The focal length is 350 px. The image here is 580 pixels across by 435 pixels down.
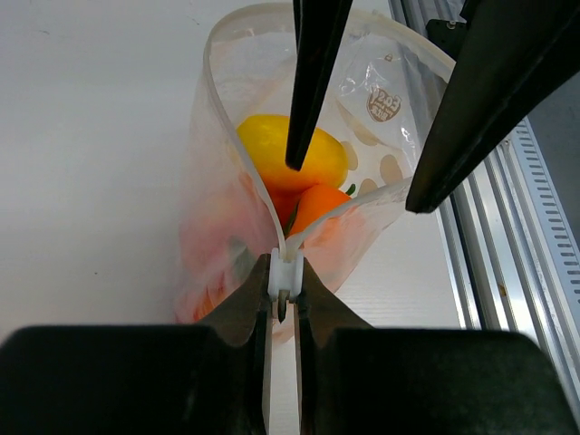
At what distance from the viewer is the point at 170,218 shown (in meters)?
0.367

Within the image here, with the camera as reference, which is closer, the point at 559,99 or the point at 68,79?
the point at 68,79

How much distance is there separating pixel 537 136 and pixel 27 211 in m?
0.636

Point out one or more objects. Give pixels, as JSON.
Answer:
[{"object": "zip-top bag", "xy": [216, 199]}, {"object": "food", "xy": [258, 145]}]

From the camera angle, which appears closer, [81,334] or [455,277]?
[81,334]

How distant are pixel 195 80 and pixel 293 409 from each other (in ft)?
1.286

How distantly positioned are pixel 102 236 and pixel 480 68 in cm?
35.8

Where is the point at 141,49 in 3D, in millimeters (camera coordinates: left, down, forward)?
(196, -224, 458)

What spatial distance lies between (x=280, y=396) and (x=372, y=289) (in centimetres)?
13.7

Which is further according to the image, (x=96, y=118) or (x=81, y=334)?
(x=96, y=118)

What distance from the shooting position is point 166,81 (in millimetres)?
441

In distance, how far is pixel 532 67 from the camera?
0.069 metres

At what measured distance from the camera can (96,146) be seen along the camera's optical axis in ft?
1.281

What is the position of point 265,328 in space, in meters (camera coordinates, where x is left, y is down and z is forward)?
(0.007, 0.027, 0.090)

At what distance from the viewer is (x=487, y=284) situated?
1.275 feet

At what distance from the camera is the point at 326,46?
0.259 ft

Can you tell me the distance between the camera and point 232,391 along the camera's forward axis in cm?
5.3

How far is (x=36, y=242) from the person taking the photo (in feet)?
1.111
